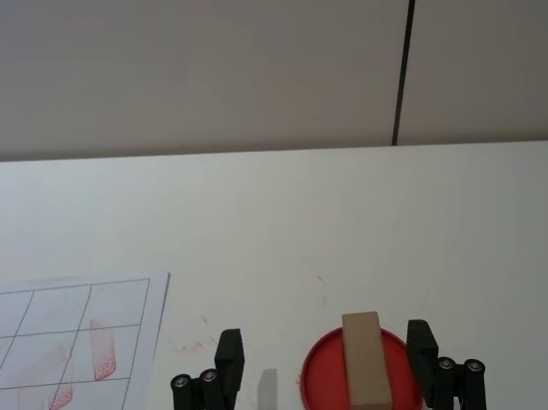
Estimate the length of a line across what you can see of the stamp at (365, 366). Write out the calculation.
Physical size ≈ 1.9 cm
Opposite edges: (346, 369), (385, 364)
Size in pixels = √((385 − 346)² + (369 − 364)²) = 39 px
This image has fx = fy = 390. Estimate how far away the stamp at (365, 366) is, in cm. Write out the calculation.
Distance = focal length × physical size ÷ size in pixels = 390 × 1.9 ÷ 39 = 19.0 cm
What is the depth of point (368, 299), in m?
0.26
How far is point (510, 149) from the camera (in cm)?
32.5
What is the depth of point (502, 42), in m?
0.27
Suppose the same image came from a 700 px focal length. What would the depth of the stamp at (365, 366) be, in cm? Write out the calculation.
Distance = focal length × physical size ÷ size in pixels = 700 × 1.9 ÷ 39 = 34.1 cm
